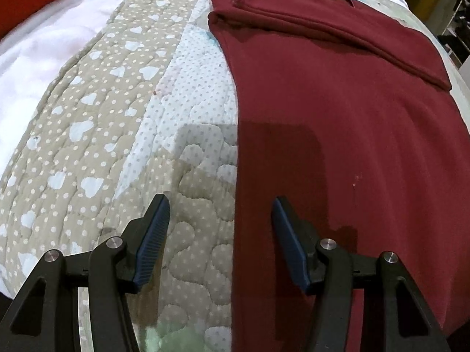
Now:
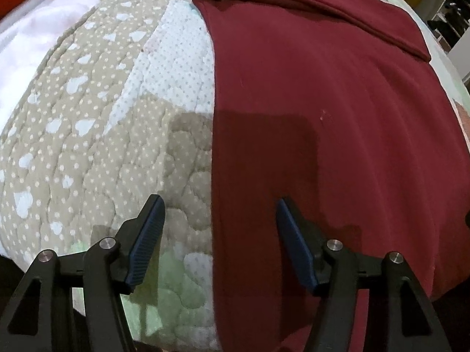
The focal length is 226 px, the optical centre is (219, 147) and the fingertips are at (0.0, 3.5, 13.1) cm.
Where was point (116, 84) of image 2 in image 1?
[126, 134]
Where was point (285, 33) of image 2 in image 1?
[312, 73]
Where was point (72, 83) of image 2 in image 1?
[76, 129]
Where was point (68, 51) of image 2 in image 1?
[71, 86]
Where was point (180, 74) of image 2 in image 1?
[199, 127]
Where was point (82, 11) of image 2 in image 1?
[88, 36]
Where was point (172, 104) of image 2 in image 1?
[190, 166]
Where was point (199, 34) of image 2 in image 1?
[219, 72]
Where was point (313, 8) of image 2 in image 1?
[338, 39]
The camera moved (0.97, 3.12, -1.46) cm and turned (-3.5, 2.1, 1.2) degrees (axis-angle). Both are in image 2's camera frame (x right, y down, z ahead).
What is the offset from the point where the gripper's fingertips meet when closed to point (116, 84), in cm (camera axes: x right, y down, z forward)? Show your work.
Same point in image 1: (126, 134)
Lens distortion: too large to triangulate
Estimated depth ~ 14.8 cm
Right of the camera ~ -7.5 cm
Down from the camera ~ -4.7 cm
From the fingertips = (right, down, depth) - fingertips = (-7.5, -4.7, 14.8) - (0.0, 3.5, 13.1) = (-7.5, -8.2, 1.7) cm
Would closing now pinch that exact spot? no
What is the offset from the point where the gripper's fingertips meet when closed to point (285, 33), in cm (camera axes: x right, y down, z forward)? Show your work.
Same point in image 1: (312, 73)
Lens distortion: too large to triangulate
Estimated depth ~ 18.3 cm
Right of the camera ~ 6.1 cm
Down from the camera ~ -10.5 cm
From the fingertips = (right, down, depth) - fingertips = (6.1, -10.5, 18.3) - (0.0, 3.5, 13.1) = (6.1, -14.0, 5.2) cm
Would closing now pinch that exact spot? no
